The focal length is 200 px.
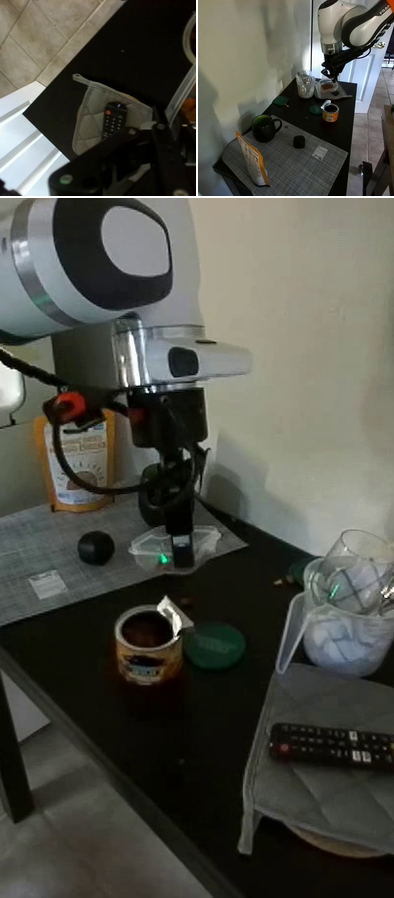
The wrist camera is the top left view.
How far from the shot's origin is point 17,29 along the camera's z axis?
1.45m

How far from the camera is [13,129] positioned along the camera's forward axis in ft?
4.06

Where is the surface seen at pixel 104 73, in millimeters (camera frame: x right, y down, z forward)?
(14, -48, 395)

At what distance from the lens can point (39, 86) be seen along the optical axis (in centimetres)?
153.5

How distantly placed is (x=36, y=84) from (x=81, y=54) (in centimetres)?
120.5

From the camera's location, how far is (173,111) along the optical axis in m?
0.16

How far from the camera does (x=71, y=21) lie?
1.25m

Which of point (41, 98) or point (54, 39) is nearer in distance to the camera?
point (41, 98)

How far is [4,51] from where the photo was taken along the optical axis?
159.5 cm

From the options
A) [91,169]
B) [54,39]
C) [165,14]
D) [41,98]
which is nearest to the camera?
[91,169]

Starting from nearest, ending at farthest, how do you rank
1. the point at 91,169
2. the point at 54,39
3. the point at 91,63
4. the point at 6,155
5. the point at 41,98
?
the point at 91,169
the point at 91,63
the point at 41,98
the point at 6,155
the point at 54,39

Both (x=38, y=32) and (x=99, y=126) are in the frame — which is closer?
(x=99, y=126)

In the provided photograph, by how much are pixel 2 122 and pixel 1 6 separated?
76.0 centimetres

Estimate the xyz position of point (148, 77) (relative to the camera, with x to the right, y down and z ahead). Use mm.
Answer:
(92, -37, 361)

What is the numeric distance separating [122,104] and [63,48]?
1.06 metres

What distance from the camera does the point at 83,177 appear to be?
0.09 meters

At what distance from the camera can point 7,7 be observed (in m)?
1.41

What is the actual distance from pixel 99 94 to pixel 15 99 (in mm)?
1102

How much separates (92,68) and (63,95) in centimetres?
10.2

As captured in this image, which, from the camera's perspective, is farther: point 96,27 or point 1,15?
point 1,15

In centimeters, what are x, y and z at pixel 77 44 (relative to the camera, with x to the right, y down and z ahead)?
(-11.9, -32.9, 129.1)

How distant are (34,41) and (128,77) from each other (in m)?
1.20

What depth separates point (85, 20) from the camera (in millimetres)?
1197
